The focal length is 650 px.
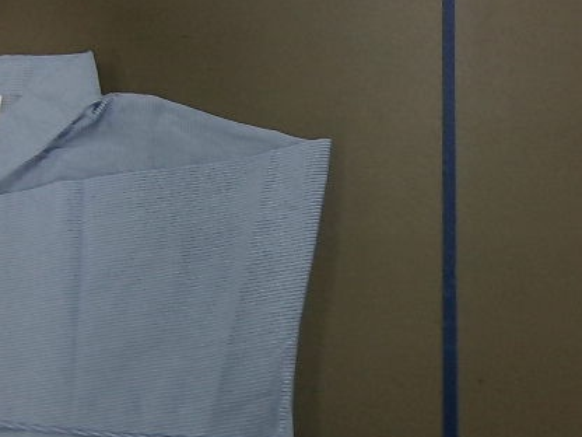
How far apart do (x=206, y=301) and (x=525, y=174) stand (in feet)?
0.835

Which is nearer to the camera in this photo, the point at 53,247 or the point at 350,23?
the point at 53,247

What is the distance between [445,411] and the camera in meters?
0.444

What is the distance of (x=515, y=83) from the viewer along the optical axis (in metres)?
0.500

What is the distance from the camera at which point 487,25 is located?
513 millimetres

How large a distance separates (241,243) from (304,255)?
1.91 inches

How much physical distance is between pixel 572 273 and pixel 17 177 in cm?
42.3

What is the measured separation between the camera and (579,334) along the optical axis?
45.1 centimetres

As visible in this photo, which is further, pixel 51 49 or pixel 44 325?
pixel 51 49

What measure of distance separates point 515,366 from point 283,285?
0.170m

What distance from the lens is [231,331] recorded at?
460 mm

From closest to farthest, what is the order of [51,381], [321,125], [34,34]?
[51,381] < [321,125] < [34,34]

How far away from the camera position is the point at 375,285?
469 mm

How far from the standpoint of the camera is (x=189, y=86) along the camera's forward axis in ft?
1.698

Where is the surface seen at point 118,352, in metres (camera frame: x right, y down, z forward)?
(-0.122, 0.094, 0.465)

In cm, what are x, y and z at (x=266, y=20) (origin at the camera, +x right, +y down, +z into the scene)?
(-2.0, -16.4, 52.7)

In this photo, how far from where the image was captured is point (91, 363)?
46.4cm

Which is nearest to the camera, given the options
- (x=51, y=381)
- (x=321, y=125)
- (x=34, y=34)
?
(x=51, y=381)

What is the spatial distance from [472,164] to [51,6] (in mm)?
372

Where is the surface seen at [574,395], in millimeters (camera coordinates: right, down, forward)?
(192, 120, 441)

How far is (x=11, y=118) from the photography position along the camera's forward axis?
511mm

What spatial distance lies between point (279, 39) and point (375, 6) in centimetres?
8.5

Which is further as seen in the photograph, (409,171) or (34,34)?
(34,34)
